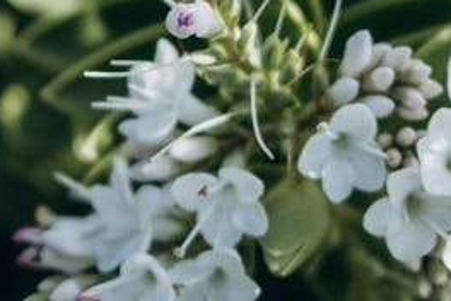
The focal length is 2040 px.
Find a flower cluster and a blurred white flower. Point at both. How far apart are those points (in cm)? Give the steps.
Flower cluster: pixel (366, 180), depth ≈ 21.9 cm
Blurred white flower: pixel (105, 224), depth ≈ 23.1 cm
Difference in the image plane ≈ 3.0 cm
Depth difference = 23.1 − 21.9 = 1.2 cm
Total distance = √(difference in the image plane² + depth difference²) = √(3.0² + 1.2²) = 3.2 cm
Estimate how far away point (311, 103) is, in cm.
23.3
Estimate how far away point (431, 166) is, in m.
0.215
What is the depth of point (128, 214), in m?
0.230
